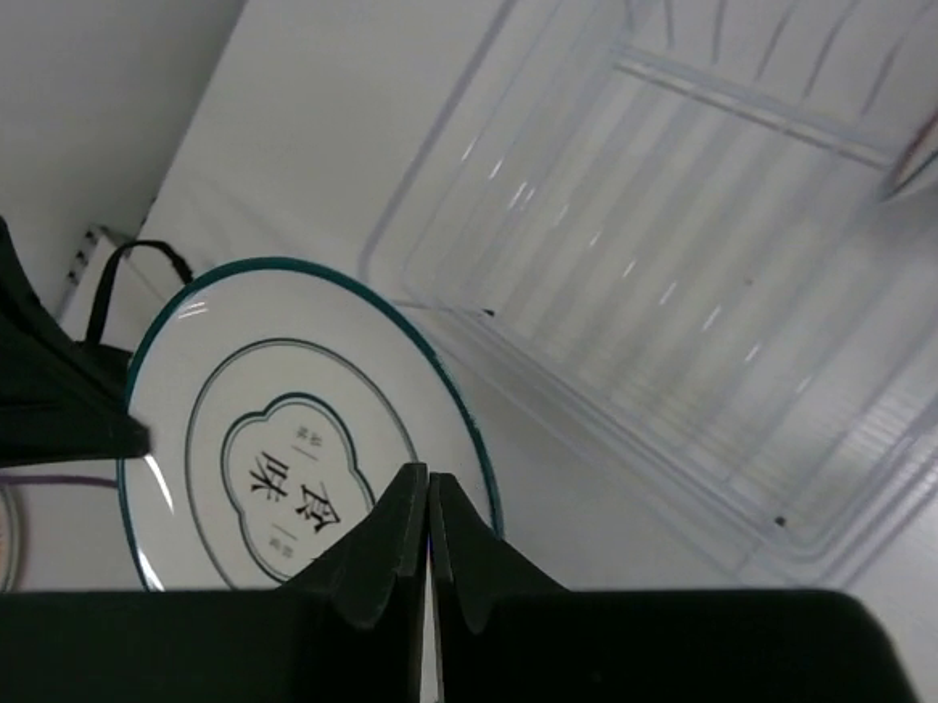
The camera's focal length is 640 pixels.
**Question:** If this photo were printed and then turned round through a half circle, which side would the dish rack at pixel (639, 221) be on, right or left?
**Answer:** Left

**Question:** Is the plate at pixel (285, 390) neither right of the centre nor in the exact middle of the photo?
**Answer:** Yes

